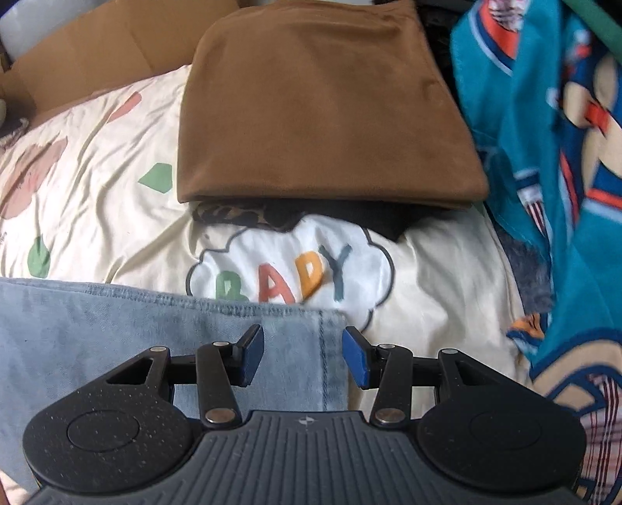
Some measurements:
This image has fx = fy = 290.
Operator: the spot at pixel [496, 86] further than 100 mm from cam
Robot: Yes.
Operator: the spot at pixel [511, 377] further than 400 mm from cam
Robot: No.
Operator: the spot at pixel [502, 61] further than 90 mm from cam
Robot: Yes.
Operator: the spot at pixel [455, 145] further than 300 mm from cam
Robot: No.
